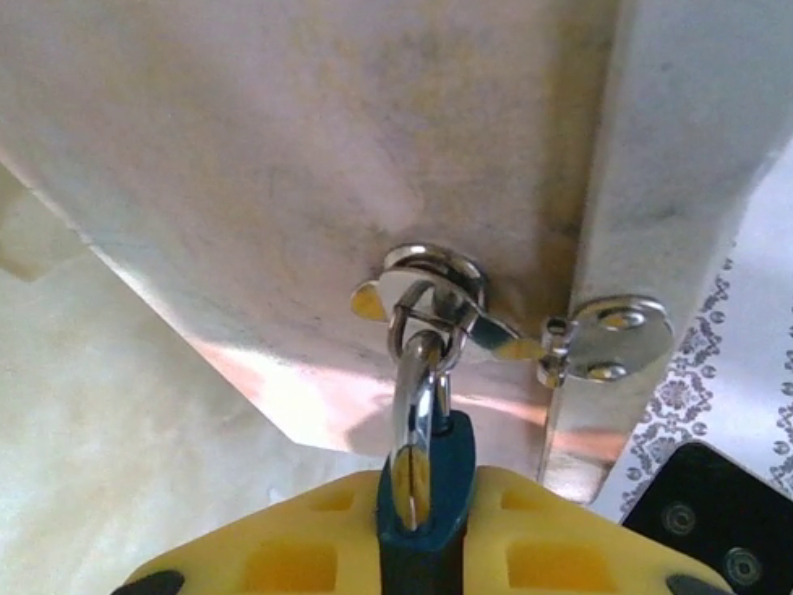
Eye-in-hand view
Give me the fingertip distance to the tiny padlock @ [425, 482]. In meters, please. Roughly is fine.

0.03

